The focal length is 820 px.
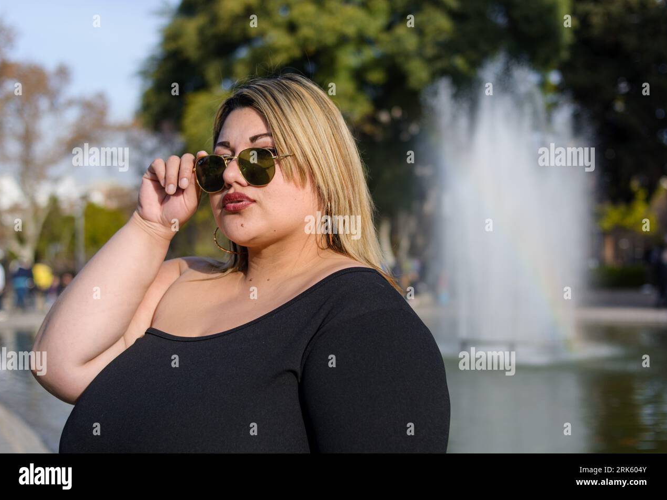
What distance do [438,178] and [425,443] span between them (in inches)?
953

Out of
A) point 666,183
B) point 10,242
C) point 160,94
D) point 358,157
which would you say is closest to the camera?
point 358,157

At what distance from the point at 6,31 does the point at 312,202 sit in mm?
24409

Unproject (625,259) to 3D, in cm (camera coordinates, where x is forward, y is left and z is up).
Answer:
(7628, -2709, -90)

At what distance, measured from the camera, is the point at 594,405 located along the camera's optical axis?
810 cm

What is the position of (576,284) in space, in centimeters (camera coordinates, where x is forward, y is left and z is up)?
(2154, -636, -90)

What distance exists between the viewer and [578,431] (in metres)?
6.80

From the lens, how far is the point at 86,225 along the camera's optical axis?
78040 mm

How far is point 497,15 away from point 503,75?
5.83 ft

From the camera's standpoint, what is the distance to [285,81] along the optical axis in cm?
200

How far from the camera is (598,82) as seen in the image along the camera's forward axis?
91.4 feet

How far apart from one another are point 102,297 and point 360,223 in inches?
26.4

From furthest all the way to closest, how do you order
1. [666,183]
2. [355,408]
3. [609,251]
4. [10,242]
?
[609,251]
[10,242]
[666,183]
[355,408]

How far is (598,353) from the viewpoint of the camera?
1265 cm

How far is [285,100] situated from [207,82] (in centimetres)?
2440

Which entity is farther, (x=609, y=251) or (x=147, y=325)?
(x=609, y=251)

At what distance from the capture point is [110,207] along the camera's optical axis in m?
71.4

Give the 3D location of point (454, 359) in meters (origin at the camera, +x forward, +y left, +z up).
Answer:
(11.97, -1.77, -1.60)

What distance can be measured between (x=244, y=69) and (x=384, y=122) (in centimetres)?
540

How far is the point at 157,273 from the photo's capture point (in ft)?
7.16

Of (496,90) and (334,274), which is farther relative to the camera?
(496,90)

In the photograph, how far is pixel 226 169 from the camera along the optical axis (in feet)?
6.57
